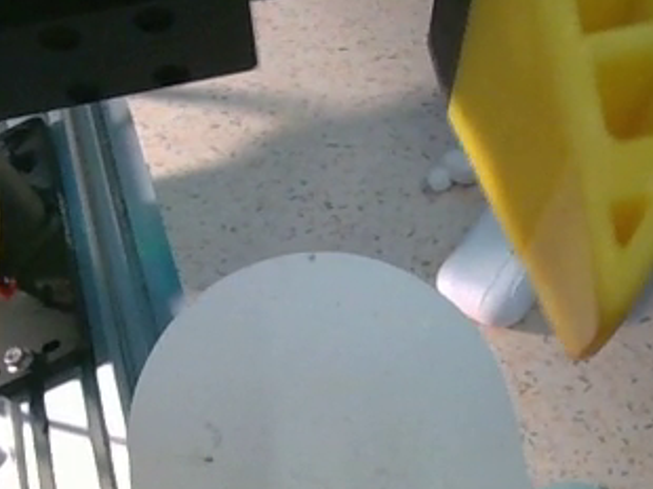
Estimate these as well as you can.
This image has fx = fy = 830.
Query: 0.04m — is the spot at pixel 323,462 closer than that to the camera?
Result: No
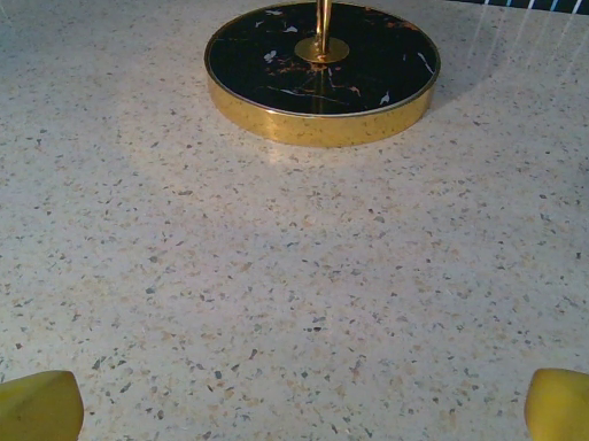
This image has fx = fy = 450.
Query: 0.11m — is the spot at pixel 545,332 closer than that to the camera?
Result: No
